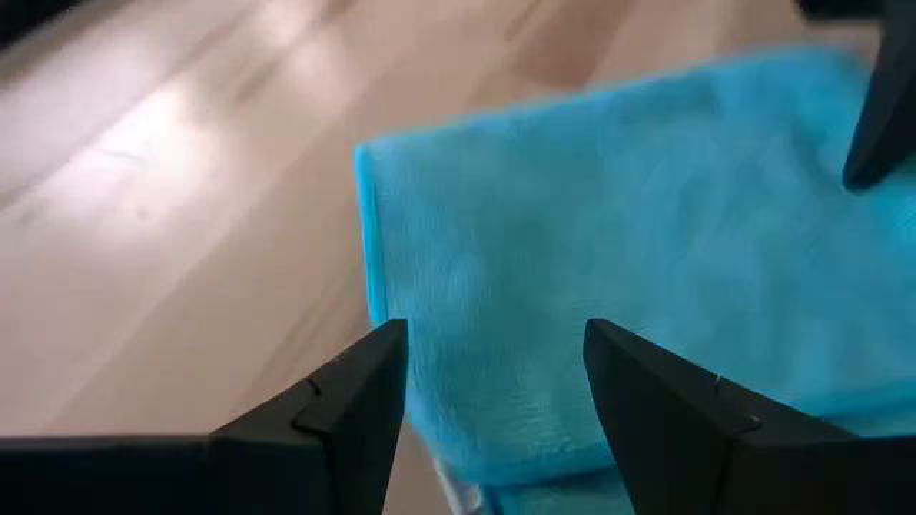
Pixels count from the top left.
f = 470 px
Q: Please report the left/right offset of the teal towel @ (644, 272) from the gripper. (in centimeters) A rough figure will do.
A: right 5
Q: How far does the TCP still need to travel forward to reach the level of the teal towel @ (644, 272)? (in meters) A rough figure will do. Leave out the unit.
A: 0.05
